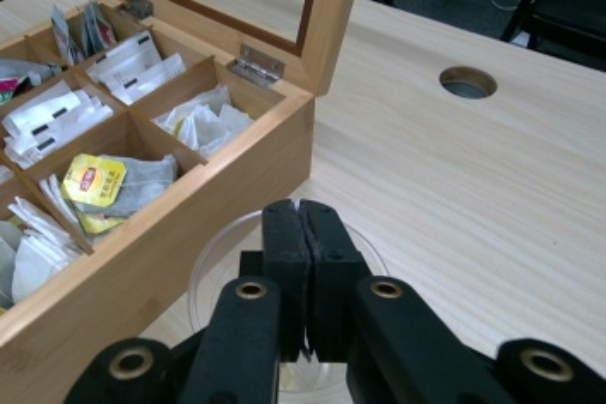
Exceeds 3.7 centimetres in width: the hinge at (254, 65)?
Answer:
no
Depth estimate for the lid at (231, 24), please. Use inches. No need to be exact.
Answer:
10 inches
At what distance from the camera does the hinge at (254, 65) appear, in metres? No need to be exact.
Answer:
0.24 metres
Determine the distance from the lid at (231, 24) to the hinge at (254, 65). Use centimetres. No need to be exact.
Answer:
3 centimetres
